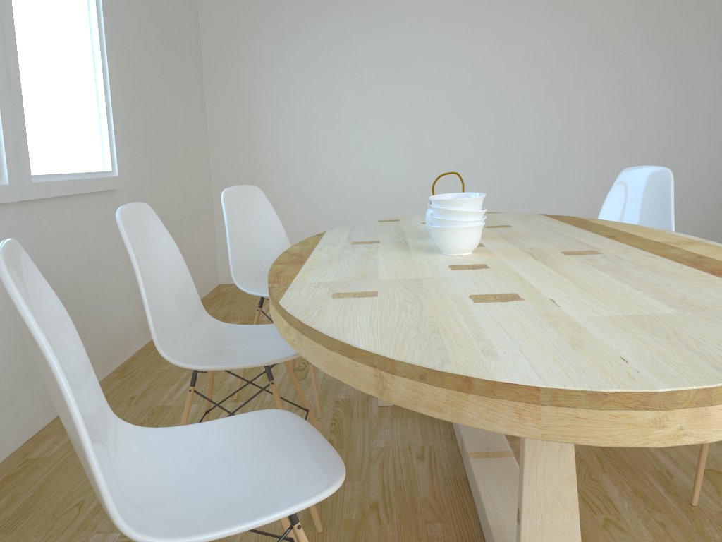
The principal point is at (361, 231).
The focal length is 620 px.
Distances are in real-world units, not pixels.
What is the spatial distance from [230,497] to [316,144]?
421 centimetres

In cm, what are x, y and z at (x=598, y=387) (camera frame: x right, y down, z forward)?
(27, 18, 71)

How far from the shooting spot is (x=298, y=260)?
1.71m

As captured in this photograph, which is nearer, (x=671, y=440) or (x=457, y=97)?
(x=671, y=440)

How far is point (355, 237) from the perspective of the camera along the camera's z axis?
7.00ft

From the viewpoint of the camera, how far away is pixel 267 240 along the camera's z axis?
9.28 feet

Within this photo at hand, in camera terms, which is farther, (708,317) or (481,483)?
(481,483)

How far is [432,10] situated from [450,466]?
3859 millimetres

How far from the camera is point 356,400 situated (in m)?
2.59

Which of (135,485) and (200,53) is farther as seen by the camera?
(200,53)

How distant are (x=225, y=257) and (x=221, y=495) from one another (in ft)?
14.0

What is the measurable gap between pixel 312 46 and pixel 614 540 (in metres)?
4.21

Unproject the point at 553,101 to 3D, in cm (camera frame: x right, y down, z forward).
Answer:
(154, -104, 499)

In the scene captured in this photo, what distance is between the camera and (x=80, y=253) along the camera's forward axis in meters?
2.84

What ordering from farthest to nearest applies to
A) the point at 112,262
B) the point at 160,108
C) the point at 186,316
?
1. the point at 160,108
2. the point at 112,262
3. the point at 186,316

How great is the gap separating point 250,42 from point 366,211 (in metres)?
1.64

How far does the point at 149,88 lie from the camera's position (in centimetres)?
381

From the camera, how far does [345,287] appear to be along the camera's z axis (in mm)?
1316

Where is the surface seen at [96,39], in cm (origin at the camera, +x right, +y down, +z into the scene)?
(-131, -95, 308)

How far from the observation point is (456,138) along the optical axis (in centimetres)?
505

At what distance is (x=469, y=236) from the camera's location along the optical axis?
162 cm

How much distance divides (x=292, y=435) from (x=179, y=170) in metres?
3.39

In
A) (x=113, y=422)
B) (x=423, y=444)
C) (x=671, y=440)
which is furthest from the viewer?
(x=423, y=444)
